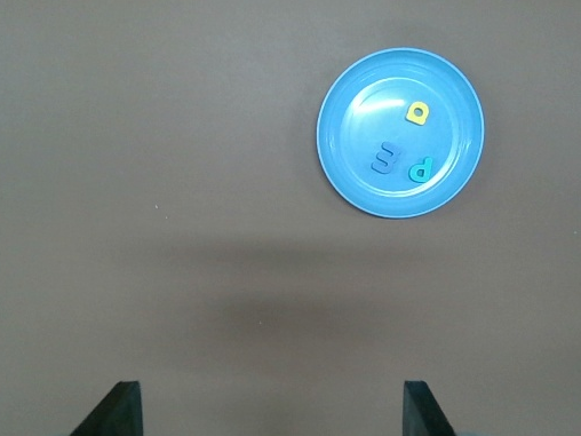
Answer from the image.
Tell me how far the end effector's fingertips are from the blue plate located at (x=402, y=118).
0.434 metres
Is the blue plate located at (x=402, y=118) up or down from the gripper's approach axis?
up
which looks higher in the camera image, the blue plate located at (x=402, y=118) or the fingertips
the blue plate located at (x=402, y=118)
